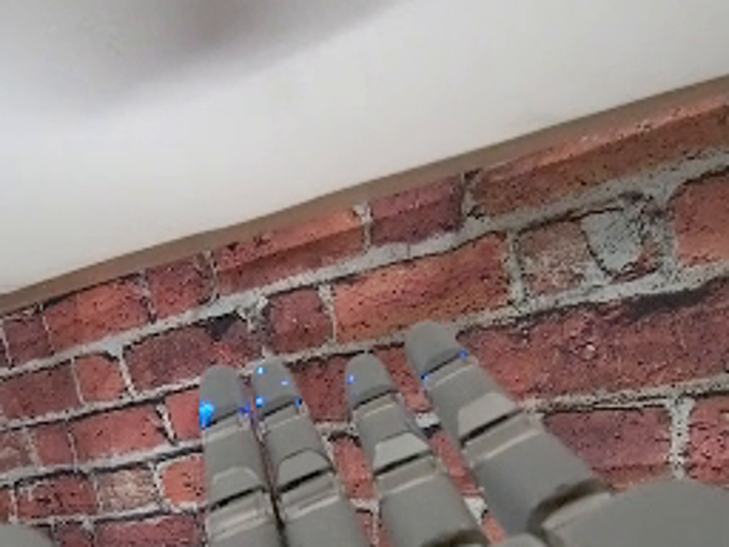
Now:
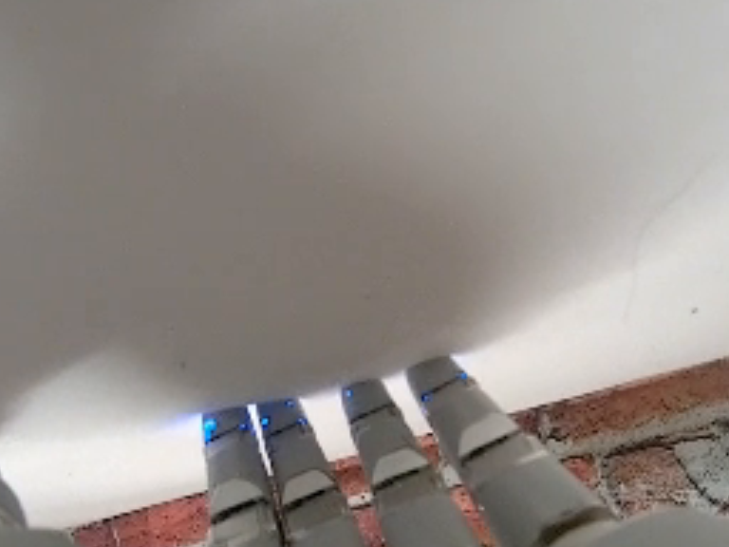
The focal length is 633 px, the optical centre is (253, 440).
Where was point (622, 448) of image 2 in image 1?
[535, 224]
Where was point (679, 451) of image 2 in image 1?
[585, 224]
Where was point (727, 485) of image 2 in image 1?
[622, 255]
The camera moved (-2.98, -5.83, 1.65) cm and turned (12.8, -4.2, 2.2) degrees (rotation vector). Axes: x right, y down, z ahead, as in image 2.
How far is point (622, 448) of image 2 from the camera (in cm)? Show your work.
Same point in image 1: (535, 224)
Lens distortion: small, but non-square pixels can throw off triangulation
Estimated depth ≈ 48.5 cm
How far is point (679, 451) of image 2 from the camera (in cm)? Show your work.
Same point in image 1: (585, 224)
Lens distortion: small, but non-square pixels can throw off triangulation
Estimated depth ≈ 45.7 cm
